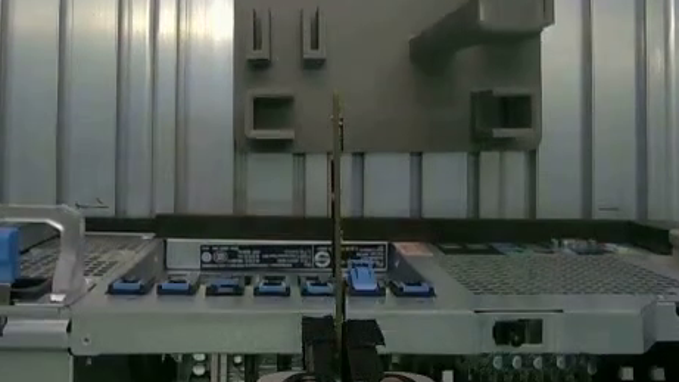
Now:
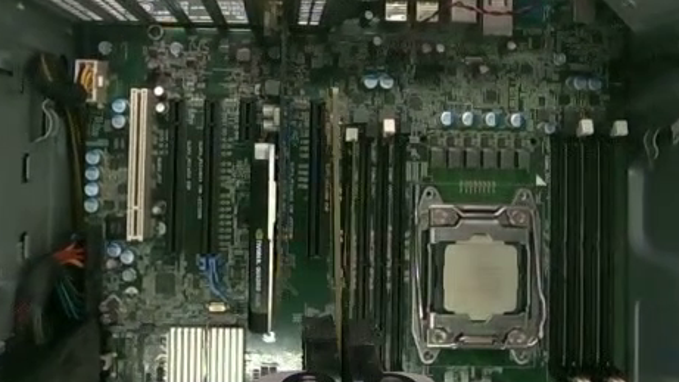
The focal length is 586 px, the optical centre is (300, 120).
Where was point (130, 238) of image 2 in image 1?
out of view
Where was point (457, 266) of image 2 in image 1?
out of view
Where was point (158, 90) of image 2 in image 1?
hidden
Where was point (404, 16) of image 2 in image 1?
hidden
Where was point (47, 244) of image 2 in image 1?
out of view
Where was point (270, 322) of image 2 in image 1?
out of view
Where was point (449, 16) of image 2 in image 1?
hidden
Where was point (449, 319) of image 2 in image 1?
out of view
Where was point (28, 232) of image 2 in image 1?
out of view
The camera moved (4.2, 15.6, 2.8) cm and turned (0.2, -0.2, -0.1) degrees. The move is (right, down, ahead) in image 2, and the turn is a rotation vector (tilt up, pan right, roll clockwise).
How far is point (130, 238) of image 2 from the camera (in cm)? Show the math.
In image 1: out of view, so can't triangulate
Depth by eye ≈ 32.4 cm
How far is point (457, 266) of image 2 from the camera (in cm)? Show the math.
In image 1: out of view, so can't triangulate
Depth by eye ≈ 33.5 cm
